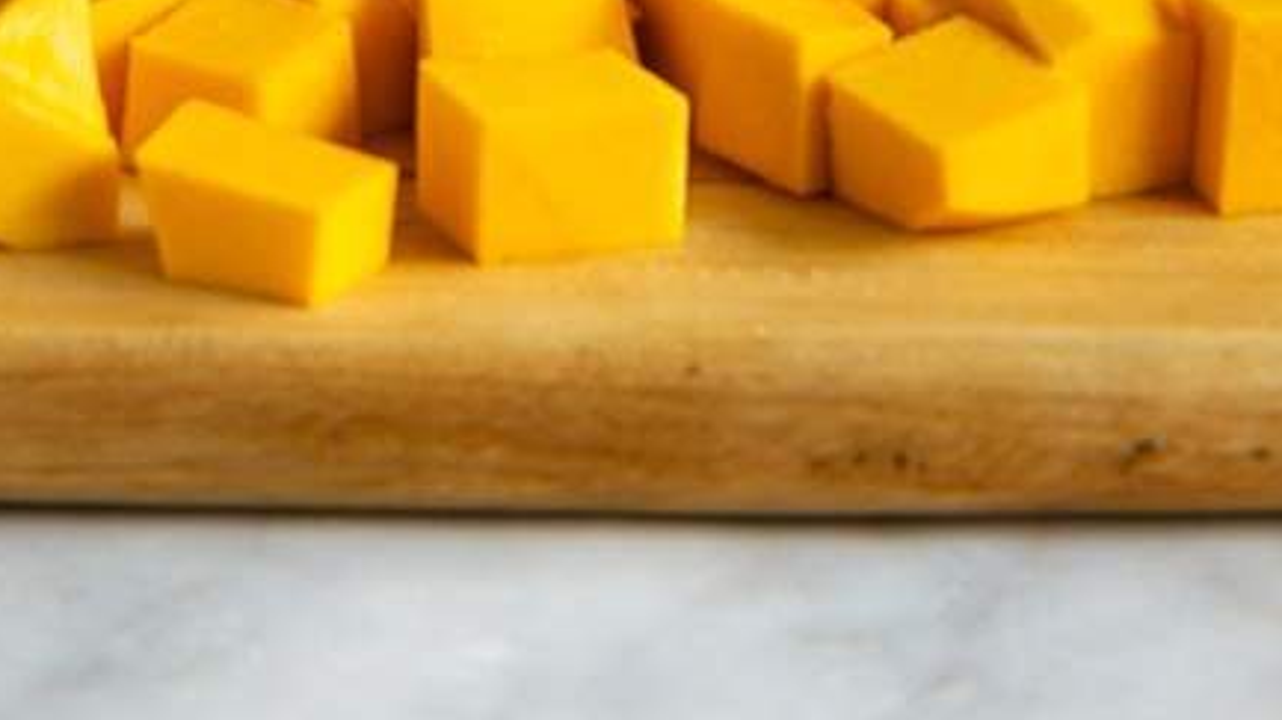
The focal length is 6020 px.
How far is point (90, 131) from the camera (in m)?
0.751
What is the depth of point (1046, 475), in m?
0.715
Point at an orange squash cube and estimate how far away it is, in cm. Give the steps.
Pixel: (552, 158)
Edge pixels: (418, 146), (688, 167)
Span in the image = sqrt((688 - 418)^2 + (167 - 146)^2) = 271 px
True span: about 3.3 cm
Distance = focal length * true span / span in the image = 6020 * 3.3 / 271 = 73.3 cm
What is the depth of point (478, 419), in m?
0.717
